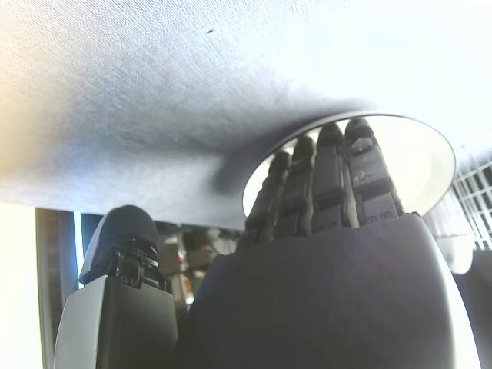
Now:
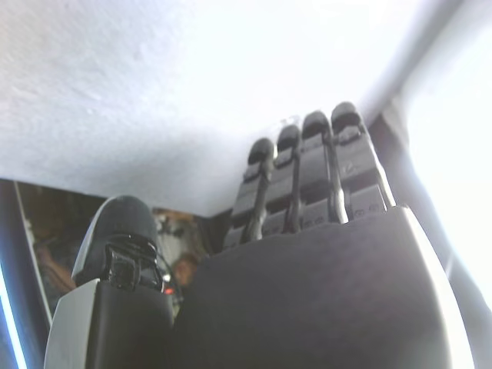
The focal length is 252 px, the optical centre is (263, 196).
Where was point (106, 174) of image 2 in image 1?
[200, 209]
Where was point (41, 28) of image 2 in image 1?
[167, 66]
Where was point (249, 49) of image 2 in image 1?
[430, 88]
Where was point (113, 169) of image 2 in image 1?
[208, 205]
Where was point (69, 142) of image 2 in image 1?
[171, 185]
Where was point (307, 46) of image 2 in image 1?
out of view
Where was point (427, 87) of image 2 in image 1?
out of view
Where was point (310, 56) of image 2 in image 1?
out of view
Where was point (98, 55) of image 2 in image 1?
[233, 101]
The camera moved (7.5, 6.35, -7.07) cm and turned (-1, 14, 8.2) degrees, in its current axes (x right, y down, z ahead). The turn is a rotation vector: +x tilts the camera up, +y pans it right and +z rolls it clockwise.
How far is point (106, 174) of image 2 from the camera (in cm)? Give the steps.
Match in image 1: (200, 209)
Lens distortion: small
Without the rotation = (200, 209) rotated by (1, -14, -8.2) degrees = (132, 220)
Disparity in y = 220 - 174 = 46 px
Pixels from centre = 220 - 196 = 24 px
Depth = (focal length * move down - pixels from centre * move ahead) / disparity = (252 * 6.35 - 24 * (-7.07)) / 46 = (1600.2 - (-169.68)) / 46 = 1769.88 / 46 = 38.5 cm
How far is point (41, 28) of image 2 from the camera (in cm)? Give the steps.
Match in image 1: (167, 66)
Lens distortion: too large to triangulate
Estimated depth: about 16.3 cm
